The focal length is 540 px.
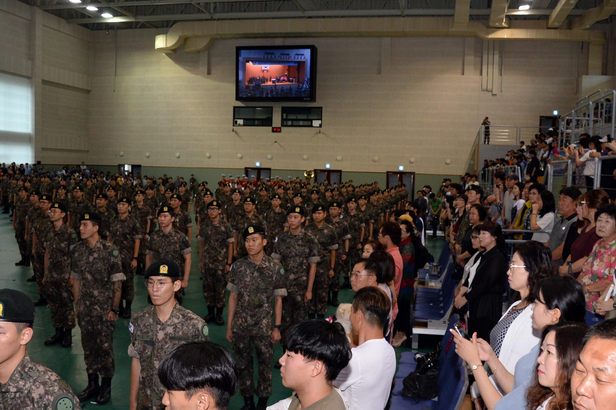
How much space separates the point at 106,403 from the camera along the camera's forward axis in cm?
492

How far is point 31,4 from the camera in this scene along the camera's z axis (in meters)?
26.2

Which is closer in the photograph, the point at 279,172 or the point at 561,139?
the point at 561,139

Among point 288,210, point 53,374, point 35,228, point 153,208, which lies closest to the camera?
point 53,374

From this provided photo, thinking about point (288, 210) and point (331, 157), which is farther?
point (331, 157)

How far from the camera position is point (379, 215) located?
13.5 metres

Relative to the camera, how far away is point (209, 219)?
27.1ft

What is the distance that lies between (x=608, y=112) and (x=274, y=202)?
10633mm

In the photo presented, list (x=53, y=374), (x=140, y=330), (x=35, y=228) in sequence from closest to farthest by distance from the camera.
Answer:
(x=53, y=374) → (x=140, y=330) → (x=35, y=228)

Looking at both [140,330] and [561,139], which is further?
[561,139]

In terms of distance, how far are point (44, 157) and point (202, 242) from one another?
22.0m

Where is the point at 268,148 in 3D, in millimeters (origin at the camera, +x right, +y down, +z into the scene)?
(-1988, -2877, 27414)

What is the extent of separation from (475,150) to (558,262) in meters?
20.1

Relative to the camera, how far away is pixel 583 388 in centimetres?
141

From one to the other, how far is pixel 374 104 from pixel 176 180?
10681 mm

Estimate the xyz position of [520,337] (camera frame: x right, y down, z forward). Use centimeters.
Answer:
(109, 68, 271)

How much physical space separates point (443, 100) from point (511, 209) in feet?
57.4

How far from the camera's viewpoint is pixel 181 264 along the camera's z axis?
24.5 feet

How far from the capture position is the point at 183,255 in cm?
685

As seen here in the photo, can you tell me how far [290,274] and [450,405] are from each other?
11.2ft

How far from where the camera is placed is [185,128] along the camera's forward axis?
93.0ft

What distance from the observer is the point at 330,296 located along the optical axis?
9.21 metres

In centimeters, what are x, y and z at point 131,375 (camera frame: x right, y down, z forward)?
(-115, 112, 348)
